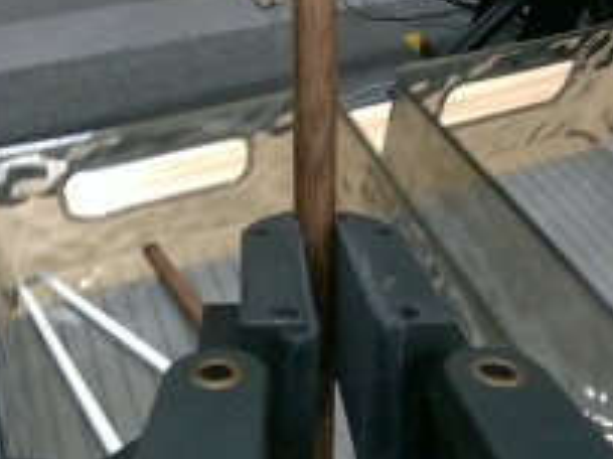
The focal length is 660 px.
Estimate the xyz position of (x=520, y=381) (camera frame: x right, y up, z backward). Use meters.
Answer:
(0.022, -0.016, -0.069)

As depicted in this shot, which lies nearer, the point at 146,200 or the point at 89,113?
the point at 146,200

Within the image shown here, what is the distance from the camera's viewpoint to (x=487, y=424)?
0.062 m

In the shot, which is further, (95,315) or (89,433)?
(95,315)

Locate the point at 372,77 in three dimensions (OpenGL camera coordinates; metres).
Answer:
(0.151, 0.354, -1.531)

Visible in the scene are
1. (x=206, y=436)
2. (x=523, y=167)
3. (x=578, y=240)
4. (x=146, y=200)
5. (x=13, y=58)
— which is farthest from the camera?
(x=13, y=58)

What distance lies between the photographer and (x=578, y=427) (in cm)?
6.2

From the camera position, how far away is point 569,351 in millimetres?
238

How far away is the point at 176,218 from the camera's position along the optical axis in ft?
0.985

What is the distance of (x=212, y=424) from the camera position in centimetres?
6.2

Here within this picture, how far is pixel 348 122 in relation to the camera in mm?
273

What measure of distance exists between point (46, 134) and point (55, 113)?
6.7cm

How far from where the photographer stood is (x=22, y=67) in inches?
56.92

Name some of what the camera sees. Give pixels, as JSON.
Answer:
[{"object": "thin brown wooden chopstick", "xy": [315, 43]}]

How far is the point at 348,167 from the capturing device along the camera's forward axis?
280 mm

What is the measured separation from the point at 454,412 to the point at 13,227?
0.246 meters

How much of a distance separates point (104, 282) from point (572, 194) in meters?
0.250

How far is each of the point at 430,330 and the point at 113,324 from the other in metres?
0.221
